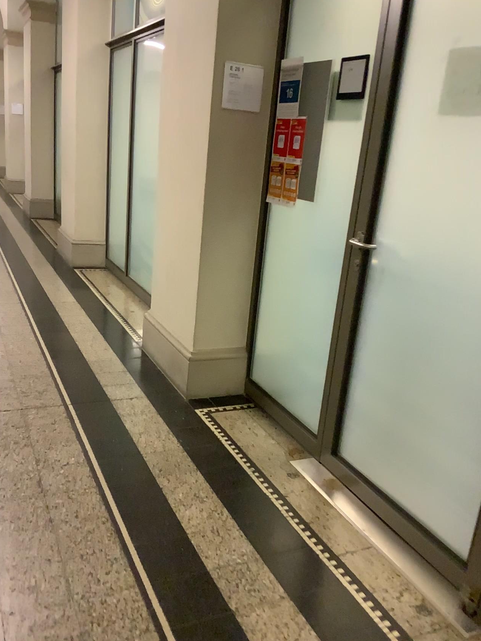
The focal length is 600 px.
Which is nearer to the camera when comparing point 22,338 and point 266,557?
point 266,557

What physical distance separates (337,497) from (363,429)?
0.30 metres

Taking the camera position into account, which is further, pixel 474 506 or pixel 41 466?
pixel 41 466

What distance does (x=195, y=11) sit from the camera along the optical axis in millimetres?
3047

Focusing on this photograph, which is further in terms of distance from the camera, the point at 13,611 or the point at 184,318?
the point at 184,318

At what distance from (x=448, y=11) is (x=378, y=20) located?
337 millimetres

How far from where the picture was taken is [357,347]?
8.39 feet

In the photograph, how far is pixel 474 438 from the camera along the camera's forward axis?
1.97 meters

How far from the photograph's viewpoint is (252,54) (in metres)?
2.94

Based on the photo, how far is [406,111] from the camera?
7.28 feet

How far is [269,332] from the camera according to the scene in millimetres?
3303

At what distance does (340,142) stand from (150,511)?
1.70m

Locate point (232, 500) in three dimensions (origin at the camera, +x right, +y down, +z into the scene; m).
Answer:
(-0.03, 0.72, 2.40)

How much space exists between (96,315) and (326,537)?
297cm

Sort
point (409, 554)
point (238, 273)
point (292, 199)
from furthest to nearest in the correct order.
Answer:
point (238, 273)
point (292, 199)
point (409, 554)

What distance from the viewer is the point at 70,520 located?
2174 millimetres

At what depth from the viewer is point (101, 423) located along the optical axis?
2.91 metres

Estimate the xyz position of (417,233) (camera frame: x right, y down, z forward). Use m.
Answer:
(0.64, -0.31, 2.18)

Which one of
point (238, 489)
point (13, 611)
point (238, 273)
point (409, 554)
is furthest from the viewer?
point (238, 273)

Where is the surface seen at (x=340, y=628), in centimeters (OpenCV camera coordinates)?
(30, 93, 180)

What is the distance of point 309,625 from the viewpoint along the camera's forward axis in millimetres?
1799

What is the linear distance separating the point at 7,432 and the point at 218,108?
1.85 metres

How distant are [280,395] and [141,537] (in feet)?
4.01
